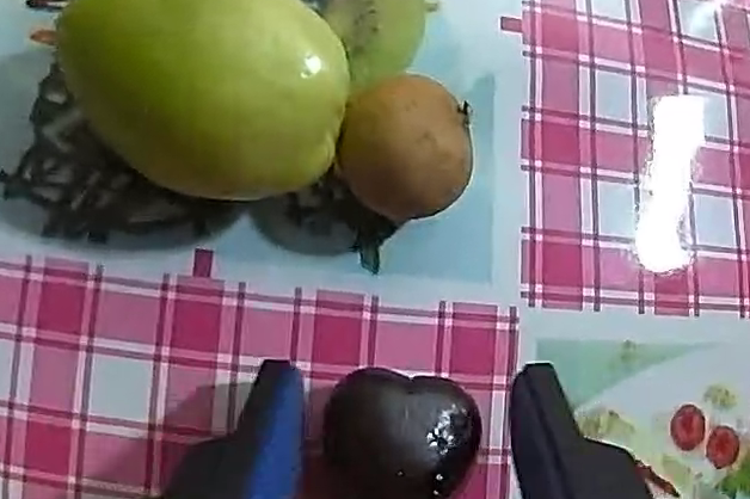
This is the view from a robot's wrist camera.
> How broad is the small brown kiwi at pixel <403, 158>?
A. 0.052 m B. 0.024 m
B
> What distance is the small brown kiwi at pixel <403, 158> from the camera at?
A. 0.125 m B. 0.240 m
A
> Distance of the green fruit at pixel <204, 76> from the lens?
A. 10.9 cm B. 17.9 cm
A
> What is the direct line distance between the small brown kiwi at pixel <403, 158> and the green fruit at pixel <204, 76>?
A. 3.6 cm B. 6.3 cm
A
